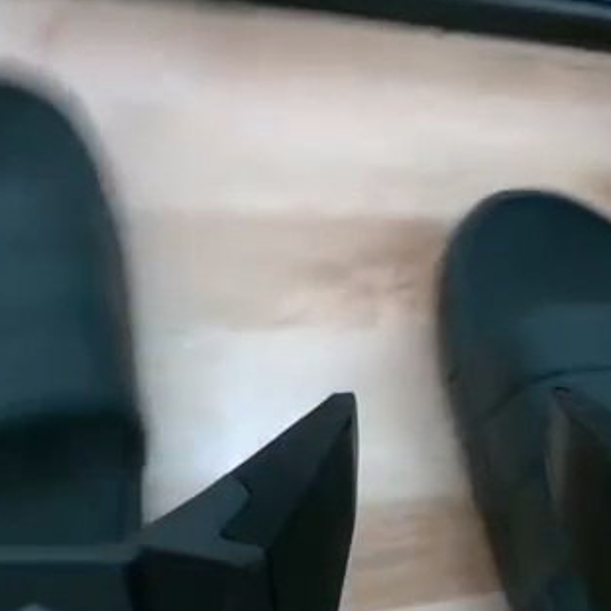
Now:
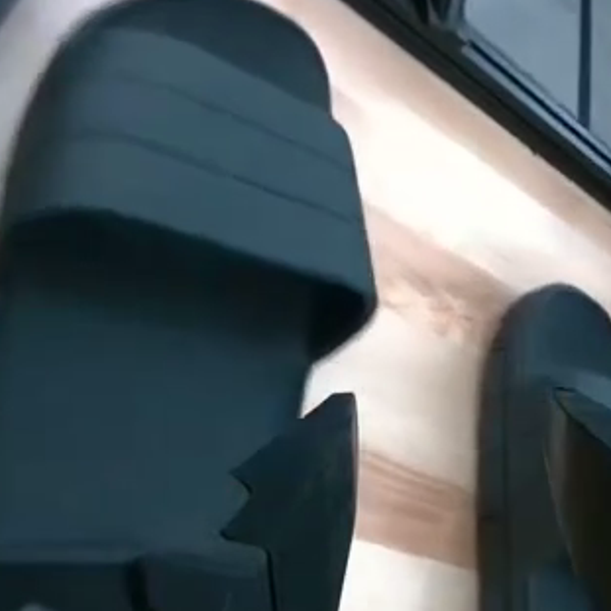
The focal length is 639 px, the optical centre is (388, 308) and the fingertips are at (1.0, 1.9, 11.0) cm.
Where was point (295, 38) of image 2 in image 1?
[5, 97]
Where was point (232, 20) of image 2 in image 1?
out of view
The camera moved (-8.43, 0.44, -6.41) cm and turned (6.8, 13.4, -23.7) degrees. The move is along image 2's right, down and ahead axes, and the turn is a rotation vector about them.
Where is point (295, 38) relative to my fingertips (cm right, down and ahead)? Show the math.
In image 1: (5, 97)
Lens distortion: small
Corrected for the turn = (5, 97) rotated by (-6.8, -13.4, 23.7) degrees = (-77, -33)
Parallax in x = -77 - 295 = -372 px
Pixels from centre = -77 - 388 = -465 px
Depth = (focal length · move right - pixels from centre · move ahead) / parallax = (639 · (-8.43) - (-465) · (-6.41)) / (-372) = (-5386.77 - 2980.65) / (-372) = -8367.42 / (-372) = 22.5 cm
Right of the camera = (x - centre x) · depth / focal length = (295 - 388) · 22.5 / 639 = -3.3 cm
Down from the camera = (y - centre y) · depth / focal length = (38 - 308) · 22.5 / 639 = -9.5 cm
Offset = (right, down, depth) - fingertips = (-3.3, -9.5, 22.5) - (1.0, 1.9, 11.0) = (-4.3, -11.4, 11.5) cm
If I closed now, would that point be between the fingertips? no
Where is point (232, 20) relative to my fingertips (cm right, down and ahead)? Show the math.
In image 1: out of view, so can't triangulate
Depth ≈ 21.1 cm
Right of the camera = (x - centre x) · depth / focal length = (232 - 388) · 21.1 / 639 = -5.2 cm
Down from the camera = (y - centre y) · depth / focal length = (20 - 308) · 21.1 / 639 = -9.5 cm
Offset = (right, down, depth) - fingertips = (-5.2, -9.5, 21.1) - (1.0, 1.9, 11.0) = (-6.2, -11.4, 10.1) cm
If I closed now, would that point be between the fingertips? no
